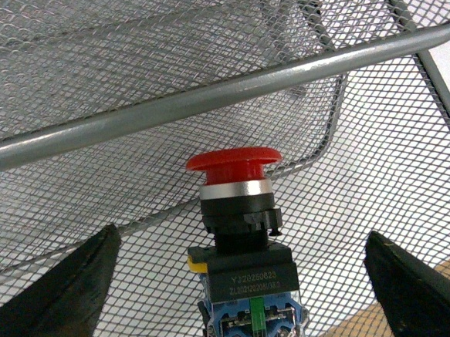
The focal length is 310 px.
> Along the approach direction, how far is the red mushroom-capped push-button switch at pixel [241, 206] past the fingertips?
1.3 cm
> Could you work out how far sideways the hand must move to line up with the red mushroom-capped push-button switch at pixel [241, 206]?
Right 0.3 cm
